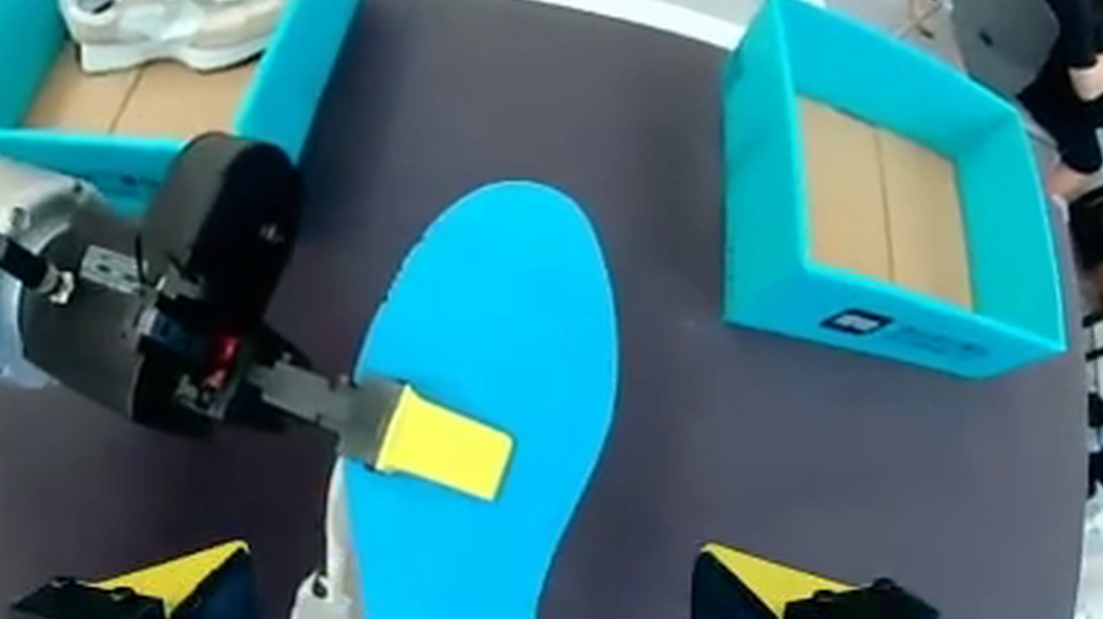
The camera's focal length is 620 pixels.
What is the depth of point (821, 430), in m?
0.508
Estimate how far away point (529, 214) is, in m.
0.226
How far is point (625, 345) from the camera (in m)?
0.515
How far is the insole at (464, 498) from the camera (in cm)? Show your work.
Actual span: about 7.3 cm
Endpoints: (346, 467), (566, 525)
Span in pixels = sqrt((566 - 346)^2 + (525 - 467)^2) = 228 px
Distance from the camera = focal length * actual span / span in pixels = 620 * 7.3 / 228 = 19.9 cm
